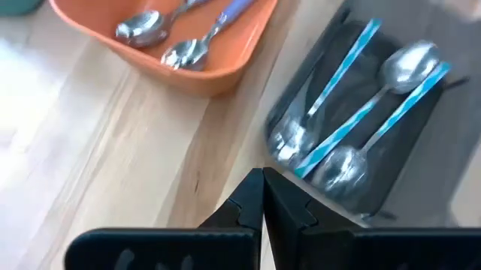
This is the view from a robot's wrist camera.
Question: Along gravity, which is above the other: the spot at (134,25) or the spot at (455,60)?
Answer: spot at (134,25)

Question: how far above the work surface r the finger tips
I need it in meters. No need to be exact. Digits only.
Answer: 0.11

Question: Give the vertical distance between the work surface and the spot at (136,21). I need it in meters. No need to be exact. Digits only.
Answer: 0.02

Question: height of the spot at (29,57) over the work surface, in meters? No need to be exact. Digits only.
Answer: 0.00

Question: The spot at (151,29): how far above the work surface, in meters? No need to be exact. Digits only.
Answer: 0.02

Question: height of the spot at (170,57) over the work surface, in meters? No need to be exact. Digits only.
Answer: 0.02

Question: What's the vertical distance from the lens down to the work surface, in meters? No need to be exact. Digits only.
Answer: 0.22

